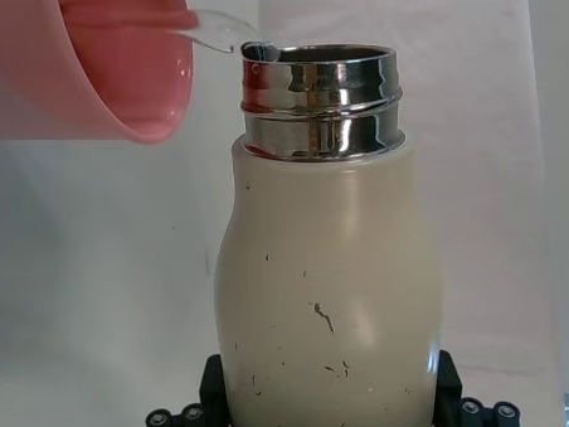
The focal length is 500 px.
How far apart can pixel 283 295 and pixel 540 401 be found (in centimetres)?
49.8

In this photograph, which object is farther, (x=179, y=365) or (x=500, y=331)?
(x=500, y=331)

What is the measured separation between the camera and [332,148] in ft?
0.398

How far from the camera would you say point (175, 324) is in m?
0.321

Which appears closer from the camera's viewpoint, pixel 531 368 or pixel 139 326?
pixel 139 326

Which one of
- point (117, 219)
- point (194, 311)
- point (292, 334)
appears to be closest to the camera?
point (292, 334)

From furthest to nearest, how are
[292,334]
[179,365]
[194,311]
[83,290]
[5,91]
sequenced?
[194,311]
[179,365]
[83,290]
[292,334]
[5,91]

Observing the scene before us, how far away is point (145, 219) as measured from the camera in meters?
0.292

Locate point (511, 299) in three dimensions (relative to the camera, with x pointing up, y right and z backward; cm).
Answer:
(-9.3, 24.6, -52.4)

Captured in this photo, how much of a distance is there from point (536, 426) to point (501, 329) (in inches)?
4.20

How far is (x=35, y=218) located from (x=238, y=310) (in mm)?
111

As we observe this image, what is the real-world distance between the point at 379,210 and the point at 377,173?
0.010 m

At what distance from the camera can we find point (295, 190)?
12.5 cm

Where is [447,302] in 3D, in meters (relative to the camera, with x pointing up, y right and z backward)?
(-0.099, 0.180, -0.539)

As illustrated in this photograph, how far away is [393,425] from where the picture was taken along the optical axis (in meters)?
0.144

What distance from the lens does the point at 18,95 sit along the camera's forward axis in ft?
0.368

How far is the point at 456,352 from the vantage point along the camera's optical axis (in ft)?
1.751

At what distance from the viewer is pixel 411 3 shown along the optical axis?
1.898 ft

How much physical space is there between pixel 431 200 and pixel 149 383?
38.0cm

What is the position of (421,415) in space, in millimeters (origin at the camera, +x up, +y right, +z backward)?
(-61, 42, -149)

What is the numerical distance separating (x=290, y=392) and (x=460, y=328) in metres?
0.443

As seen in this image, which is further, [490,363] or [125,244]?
[490,363]

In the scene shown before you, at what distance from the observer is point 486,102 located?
55.1 cm
